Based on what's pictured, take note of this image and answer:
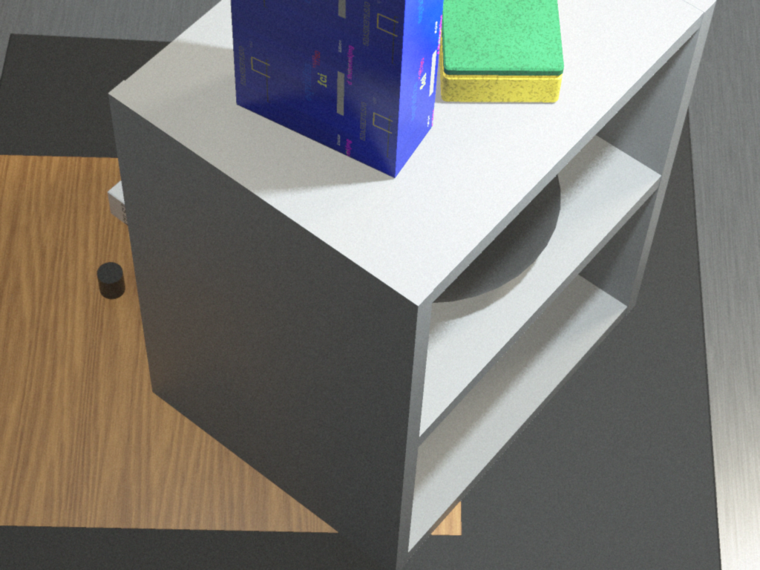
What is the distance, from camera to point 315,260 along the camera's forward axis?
0.934 meters

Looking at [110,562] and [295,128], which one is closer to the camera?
[295,128]

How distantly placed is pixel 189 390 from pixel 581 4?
37.0 cm

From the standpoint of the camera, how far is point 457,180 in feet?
3.082

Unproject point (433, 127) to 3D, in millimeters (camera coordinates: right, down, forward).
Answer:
(29, -85, 959)

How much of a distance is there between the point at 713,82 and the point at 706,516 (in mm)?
1105

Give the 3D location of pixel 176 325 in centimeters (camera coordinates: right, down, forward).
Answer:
(-12.8, 2.5, 111.8)

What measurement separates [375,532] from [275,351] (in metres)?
0.155

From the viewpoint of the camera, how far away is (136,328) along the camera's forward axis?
1.254m

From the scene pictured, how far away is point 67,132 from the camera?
1352 millimetres

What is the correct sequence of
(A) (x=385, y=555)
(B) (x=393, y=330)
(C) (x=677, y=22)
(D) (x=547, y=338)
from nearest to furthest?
(B) (x=393, y=330), (C) (x=677, y=22), (A) (x=385, y=555), (D) (x=547, y=338)

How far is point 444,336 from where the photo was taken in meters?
1.064

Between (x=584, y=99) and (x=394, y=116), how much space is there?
13.0 centimetres

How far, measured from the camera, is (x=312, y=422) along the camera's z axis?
42.45 inches

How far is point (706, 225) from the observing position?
206.9 centimetres

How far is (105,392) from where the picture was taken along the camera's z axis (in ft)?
4.014

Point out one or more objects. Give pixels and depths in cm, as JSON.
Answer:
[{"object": "cap", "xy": [110, 280], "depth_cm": 125.1}]
